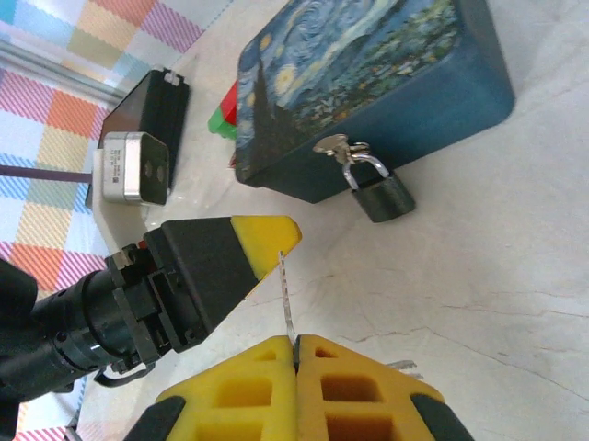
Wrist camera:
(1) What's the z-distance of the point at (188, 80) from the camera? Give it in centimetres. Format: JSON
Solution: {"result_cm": 62.4}
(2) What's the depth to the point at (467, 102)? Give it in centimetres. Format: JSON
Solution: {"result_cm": 18.5}
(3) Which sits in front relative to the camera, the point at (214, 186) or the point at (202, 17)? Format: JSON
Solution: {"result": "point at (214, 186)"}
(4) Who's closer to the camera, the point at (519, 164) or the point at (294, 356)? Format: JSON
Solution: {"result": "point at (294, 356)"}
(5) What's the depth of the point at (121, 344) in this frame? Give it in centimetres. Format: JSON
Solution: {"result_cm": 21.1}
